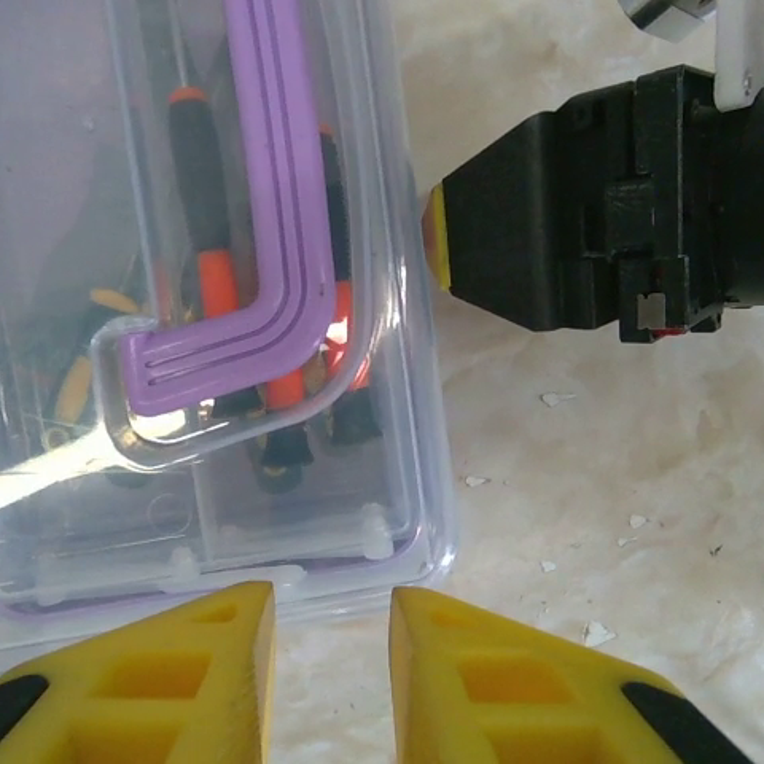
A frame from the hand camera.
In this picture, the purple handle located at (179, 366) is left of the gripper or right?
left
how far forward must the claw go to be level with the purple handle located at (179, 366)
7.6 cm
